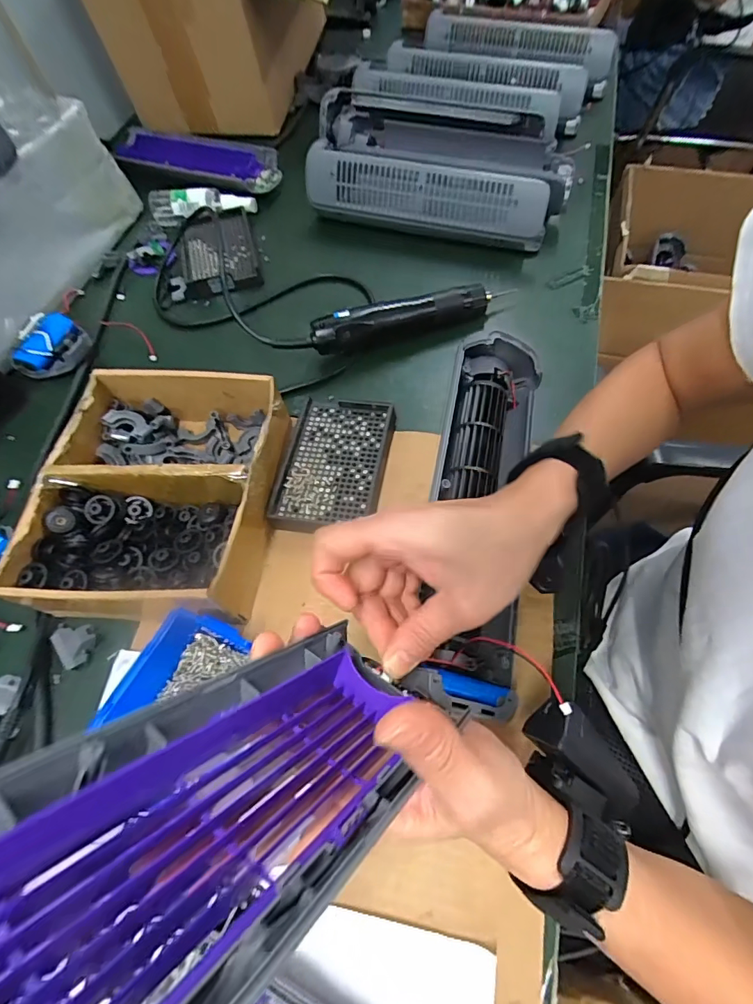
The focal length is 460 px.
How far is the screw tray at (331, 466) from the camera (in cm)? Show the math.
Edge pixels: (312, 400), (312, 532)
True size across the line of sight ≈ 12.2 cm
Size in pixels = 532 − 400 = 132 px
Distance = focal length × true size ÷ size in pixels = 460 × 12.2 ÷ 132 = 42.5 cm
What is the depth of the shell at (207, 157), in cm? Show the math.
Edge pixels: (113, 148), (281, 178)
True size across the line of sight ≈ 25.3 cm
Size in pixels = √((281 − 113)² + (178 − 148)²) = 171 px
Distance = focal length × true size ÷ size in pixels = 460 × 25.3 ÷ 171 = 68.1 cm
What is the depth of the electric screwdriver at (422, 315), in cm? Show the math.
Edge pixels: (309, 342), (512, 291)
True size across the line of sight ≈ 23.3 cm
Size in pixels = √((512 − 309)² + (342 − 291)²) = 209 px
Distance = focal length × true size ÷ size in pixels = 460 × 23.3 ÷ 209 = 51.3 cm
